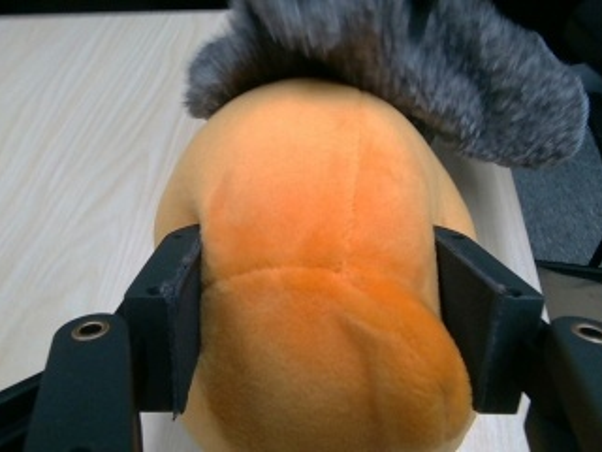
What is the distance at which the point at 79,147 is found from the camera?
0.29m

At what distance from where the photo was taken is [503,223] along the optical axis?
0.747 ft

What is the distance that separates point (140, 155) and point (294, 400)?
0.809 feet

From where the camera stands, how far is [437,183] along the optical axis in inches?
4.41

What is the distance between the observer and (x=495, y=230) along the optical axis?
0.736 ft

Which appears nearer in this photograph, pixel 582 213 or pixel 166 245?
pixel 166 245

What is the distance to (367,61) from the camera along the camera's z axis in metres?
0.13

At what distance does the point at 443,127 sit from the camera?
0.496 ft

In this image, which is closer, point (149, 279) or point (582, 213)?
point (149, 279)

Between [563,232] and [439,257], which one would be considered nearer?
[439,257]

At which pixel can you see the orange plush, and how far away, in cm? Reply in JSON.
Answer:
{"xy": [320, 283], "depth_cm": 7.7}

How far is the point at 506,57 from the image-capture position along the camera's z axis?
14.5cm

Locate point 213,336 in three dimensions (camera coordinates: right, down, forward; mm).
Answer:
(-18, 22, 82)

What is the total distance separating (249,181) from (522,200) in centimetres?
115.9

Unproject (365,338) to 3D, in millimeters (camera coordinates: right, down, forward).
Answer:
(11, 20, 73)

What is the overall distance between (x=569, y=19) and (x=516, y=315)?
1.006 feet

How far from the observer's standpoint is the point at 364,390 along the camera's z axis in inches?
2.85

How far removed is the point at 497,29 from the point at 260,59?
81 millimetres
